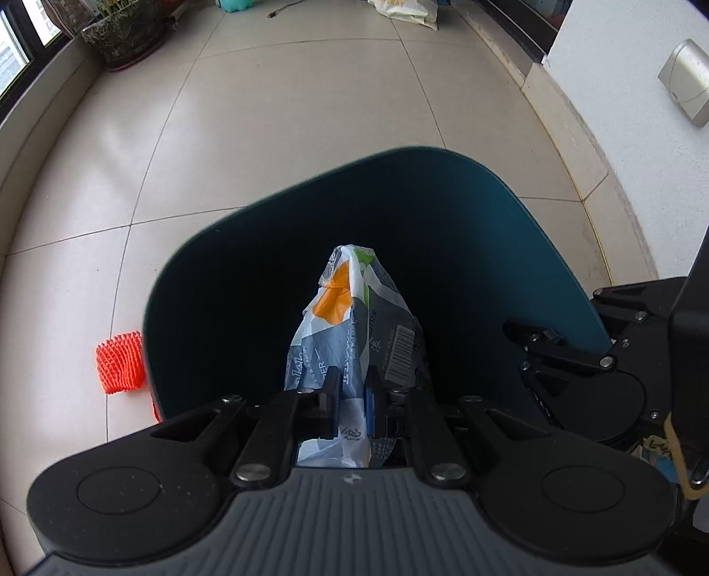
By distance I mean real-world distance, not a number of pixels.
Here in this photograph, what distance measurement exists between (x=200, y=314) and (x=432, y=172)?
0.547 feet

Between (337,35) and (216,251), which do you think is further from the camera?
(337,35)

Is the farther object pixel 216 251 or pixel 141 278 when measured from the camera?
pixel 141 278

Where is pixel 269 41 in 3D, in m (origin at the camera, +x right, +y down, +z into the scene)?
(-0.228, -0.706, 0.706)

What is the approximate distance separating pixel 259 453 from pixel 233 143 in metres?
0.62

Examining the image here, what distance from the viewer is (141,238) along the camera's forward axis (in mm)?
484

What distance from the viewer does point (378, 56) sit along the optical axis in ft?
2.20

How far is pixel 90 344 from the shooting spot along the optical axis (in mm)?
419

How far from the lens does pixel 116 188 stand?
1.724 feet

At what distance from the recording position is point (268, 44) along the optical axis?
2.299 ft

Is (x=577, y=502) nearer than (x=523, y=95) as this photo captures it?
Yes

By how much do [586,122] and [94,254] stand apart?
39.18 inches

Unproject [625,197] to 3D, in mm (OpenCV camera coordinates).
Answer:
(497, -174, 425)

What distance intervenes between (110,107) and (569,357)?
3.568 feet

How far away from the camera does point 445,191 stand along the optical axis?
20.2 centimetres

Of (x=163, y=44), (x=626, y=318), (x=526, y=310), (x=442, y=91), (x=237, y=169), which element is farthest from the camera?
(x=163, y=44)

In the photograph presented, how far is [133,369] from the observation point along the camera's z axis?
375 millimetres

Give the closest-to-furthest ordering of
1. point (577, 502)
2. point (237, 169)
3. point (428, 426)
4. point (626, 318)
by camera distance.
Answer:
point (577, 502)
point (428, 426)
point (626, 318)
point (237, 169)

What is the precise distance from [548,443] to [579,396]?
78 mm

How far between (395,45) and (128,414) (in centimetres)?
100.7

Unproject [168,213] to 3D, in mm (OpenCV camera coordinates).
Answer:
(-317, -139, 500)

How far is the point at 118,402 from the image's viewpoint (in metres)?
0.39

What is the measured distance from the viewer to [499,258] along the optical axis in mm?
199
